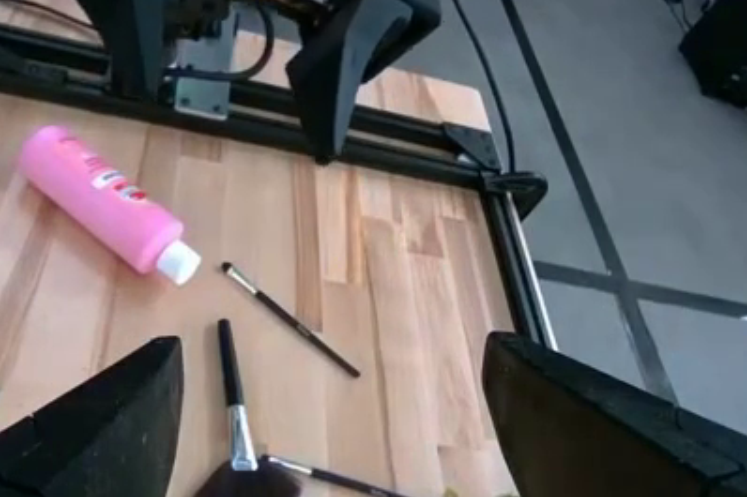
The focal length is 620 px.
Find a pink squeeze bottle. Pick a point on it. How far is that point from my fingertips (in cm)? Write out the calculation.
Where the fingertips would meet: pixel (349, 368), depth ≈ 10.9 cm
Pink squeeze bottle: pixel (132, 224), depth ≈ 45.3 cm
Ahead = object depth - fingertip depth = 45.3 - 10.9 = 34.4 cm
Right of the fingertips ≈ -12.7 cm
Down from the fingertips ≈ -4.8 cm
Straight-line distance = √(ahead² + right² + down²) = √(34.4² + (-12.7)² + (-4.8)²) = 37.0 cm
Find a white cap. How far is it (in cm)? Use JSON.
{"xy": [177, 261], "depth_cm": 45.6}
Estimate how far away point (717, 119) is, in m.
2.89
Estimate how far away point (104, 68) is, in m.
0.58
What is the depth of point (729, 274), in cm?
218.1
